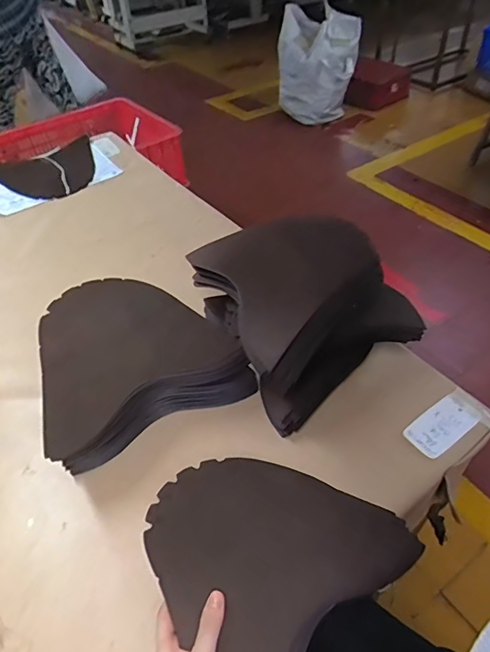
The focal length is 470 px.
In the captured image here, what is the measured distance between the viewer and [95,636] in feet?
1.47

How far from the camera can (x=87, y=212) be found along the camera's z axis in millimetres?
997

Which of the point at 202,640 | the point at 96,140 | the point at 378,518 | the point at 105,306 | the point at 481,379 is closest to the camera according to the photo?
the point at 202,640

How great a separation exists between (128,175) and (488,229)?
68.21 inches

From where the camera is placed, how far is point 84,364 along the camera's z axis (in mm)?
538

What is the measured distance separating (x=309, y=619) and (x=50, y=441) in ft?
1.05

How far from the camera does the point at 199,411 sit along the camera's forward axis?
62.6cm

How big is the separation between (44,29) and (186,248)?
6.294 ft

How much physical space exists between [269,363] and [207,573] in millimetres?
225

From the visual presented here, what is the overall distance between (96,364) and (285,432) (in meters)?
0.25

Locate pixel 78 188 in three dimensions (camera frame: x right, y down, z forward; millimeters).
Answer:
(-366, -302, 1045)

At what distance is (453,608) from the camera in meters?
1.06

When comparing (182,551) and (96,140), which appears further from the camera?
(96,140)

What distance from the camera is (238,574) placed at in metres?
0.45

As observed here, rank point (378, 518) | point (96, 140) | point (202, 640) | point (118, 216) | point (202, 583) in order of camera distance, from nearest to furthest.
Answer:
point (202, 640), point (202, 583), point (378, 518), point (118, 216), point (96, 140)

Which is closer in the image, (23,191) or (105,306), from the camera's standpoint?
(105,306)

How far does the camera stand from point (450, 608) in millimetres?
1062

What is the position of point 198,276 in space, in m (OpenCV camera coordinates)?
(-0.065, -0.069, 0.662)

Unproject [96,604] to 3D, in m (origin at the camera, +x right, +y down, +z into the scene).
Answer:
(-0.148, 0.278, 0.465)

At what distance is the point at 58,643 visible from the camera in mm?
447

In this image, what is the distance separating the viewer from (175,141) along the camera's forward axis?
4.317 feet

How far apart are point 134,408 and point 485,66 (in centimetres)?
255.8

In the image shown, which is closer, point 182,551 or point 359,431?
point 182,551
